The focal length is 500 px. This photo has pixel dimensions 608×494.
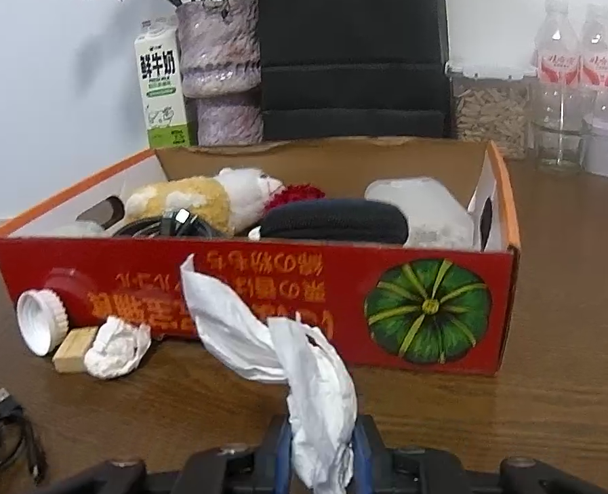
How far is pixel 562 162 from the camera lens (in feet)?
1.858

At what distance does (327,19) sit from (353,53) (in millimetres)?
60

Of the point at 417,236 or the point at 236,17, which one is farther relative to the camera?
the point at 236,17

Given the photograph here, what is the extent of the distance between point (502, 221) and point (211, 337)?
17.4 cm

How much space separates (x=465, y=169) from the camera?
0.417 metres

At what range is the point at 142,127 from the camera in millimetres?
932

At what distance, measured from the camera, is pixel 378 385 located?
0.796ft

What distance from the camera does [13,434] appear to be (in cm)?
22.7

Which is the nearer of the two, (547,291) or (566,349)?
(566,349)

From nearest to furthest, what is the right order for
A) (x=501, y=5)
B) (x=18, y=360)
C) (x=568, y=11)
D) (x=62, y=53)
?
(x=18, y=360) → (x=568, y=11) → (x=501, y=5) → (x=62, y=53)

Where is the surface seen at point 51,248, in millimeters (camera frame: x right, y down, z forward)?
(-154, -3, 282)

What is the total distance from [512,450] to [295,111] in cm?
58.4

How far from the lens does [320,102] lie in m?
0.679

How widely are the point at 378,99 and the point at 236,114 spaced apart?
221 mm

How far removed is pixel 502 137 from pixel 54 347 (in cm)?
56.9

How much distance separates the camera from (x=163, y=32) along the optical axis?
74.1 centimetres

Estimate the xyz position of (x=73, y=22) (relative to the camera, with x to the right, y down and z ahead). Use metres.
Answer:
(-0.469, -0.471, 0.887)

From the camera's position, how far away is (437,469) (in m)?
0.084

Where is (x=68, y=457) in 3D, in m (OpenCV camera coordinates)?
(-0.116, 0.099, 0.211)

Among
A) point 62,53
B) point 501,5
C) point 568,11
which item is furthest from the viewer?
point 62,53

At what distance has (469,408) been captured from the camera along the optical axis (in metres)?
0.220

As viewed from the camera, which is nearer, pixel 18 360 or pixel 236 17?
pixel 18 360

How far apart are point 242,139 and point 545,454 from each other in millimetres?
653
